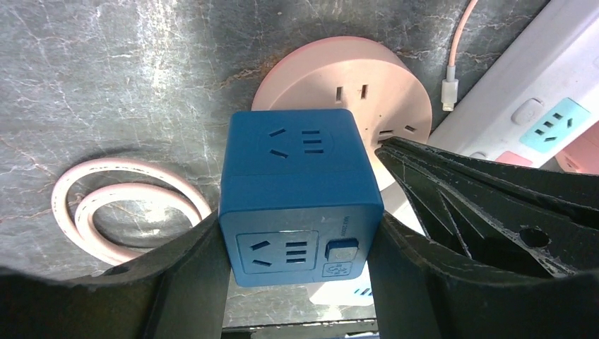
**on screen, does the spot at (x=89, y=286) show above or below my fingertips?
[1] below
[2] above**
[1]

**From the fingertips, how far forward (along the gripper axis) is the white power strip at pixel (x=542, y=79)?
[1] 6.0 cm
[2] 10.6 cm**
[1]

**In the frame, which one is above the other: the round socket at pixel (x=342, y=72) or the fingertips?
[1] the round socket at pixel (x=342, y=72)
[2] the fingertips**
[1]

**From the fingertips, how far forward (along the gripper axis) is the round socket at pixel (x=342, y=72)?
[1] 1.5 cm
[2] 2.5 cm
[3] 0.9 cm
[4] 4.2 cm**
[4]

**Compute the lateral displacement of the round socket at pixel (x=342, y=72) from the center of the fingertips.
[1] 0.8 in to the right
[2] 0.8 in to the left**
[1]

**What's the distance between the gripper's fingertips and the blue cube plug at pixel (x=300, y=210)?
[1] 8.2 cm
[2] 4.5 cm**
[2]

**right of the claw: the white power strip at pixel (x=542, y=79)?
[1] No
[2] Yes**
[2]

